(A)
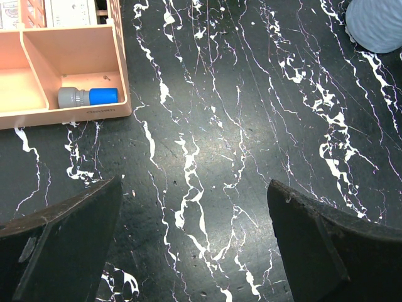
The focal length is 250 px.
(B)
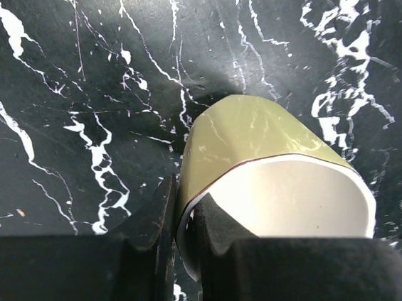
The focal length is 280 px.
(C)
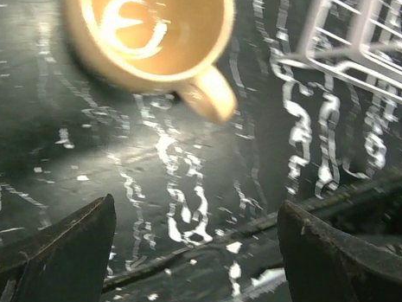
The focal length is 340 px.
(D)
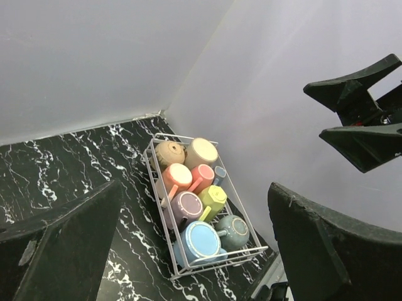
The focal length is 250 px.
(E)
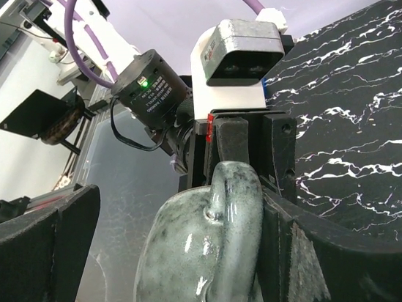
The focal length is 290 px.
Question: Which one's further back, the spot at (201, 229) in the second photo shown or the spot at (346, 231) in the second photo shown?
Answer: spot at (346, 231) in the second photo shown

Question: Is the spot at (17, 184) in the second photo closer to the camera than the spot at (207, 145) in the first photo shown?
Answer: yes

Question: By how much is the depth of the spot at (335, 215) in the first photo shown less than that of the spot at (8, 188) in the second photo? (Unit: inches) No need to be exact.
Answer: 4

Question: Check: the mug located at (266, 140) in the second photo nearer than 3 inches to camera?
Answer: no

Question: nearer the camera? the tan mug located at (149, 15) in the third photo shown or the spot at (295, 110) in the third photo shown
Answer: tan mug located at (149, 15) in the third photo shown

